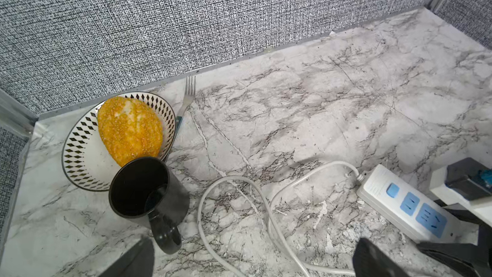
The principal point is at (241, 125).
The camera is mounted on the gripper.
Question: Estimate the power strip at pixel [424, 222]'s position minus the fingertip point, component-wise along the camera axes x forward, y left, z up, in centimeters.
Answer: (19.7, -25.0, -7.0)

Question: With the camera at the origin and axes x forward, y left, z up, what are the coordinates of the blue button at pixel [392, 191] in centimeters?
Answer: (31.2, -21.7, -8.5)

